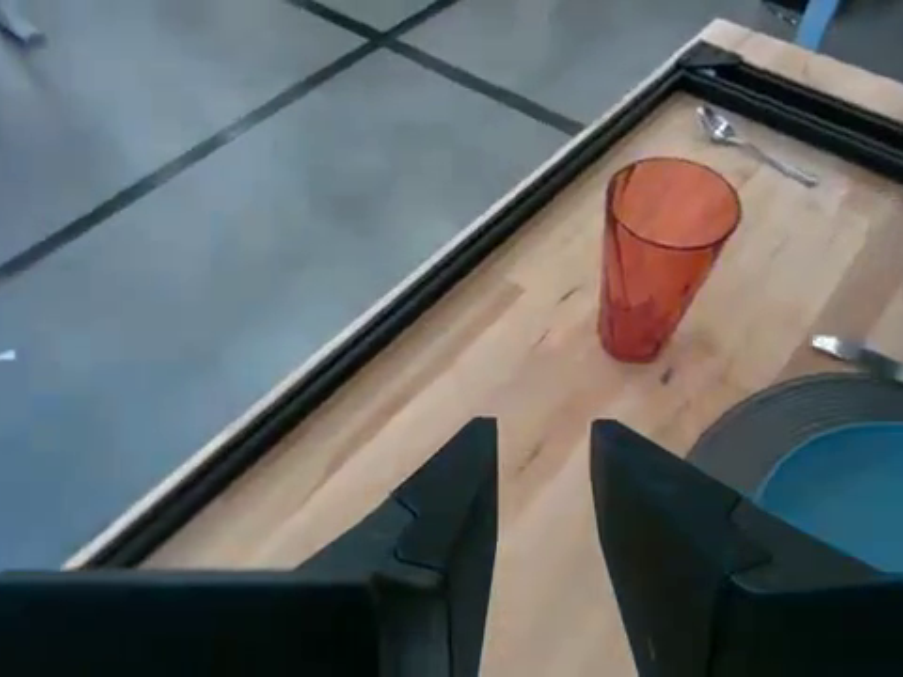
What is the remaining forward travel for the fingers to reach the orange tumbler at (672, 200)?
37.4 cm.
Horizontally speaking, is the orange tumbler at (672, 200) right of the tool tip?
Yes.
